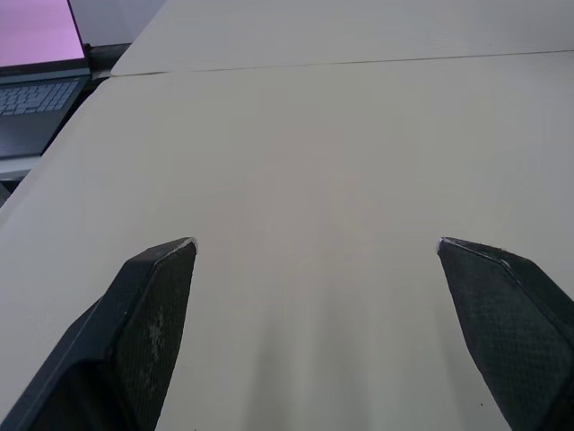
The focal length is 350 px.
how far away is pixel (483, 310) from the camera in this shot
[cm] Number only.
7.8

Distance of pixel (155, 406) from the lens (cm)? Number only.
6.9

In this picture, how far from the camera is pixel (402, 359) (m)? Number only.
0.138

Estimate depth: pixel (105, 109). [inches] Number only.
12.0

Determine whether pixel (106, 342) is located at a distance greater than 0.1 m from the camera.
no

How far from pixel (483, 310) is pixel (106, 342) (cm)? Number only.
7.6

